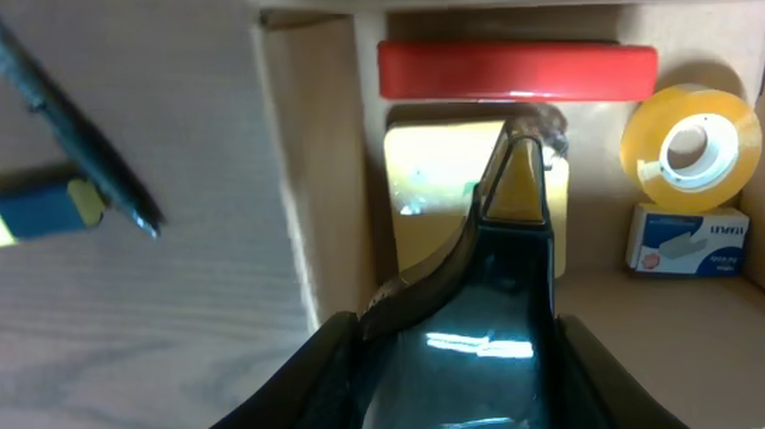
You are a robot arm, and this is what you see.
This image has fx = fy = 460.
Input: How far from the camera would you say the small white box is, in cm? Use a full sentence.
Output: The distance between the lens and the small white box is 21.5 centimetres.
Input: How far from the camera would you say the tape roll is, in cm? Use a full sentence.
Output: The distance between the lens and the tape roll is 19.0 centimetres.
Input: How far from the camera would you say the red bar is, in cm? Use a full sentence.
Output: The distance between the lens and the red bar is 16.5 centimetres.
